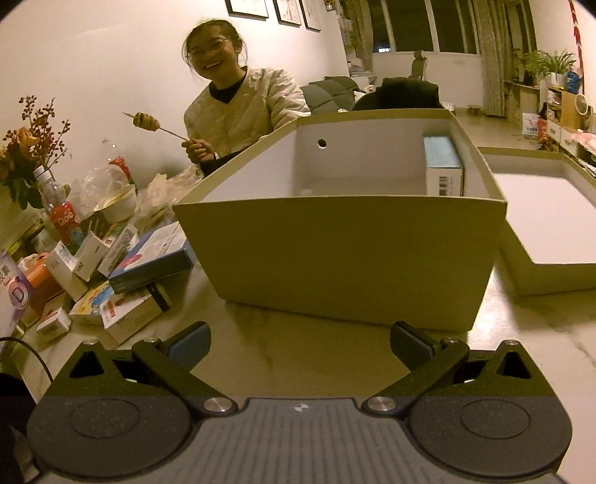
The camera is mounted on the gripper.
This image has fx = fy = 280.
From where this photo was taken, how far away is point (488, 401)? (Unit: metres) About 0.048 metres from the camera.
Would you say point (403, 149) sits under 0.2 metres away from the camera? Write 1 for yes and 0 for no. 0
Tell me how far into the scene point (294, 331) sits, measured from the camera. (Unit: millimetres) Point (294, 331) sits about 236 millimetres away.
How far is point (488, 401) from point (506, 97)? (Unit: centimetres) Close to 509.0 centimetres.
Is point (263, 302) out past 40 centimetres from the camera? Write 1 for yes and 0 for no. 0
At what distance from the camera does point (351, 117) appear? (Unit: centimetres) It's about 38.1 centimetres away.
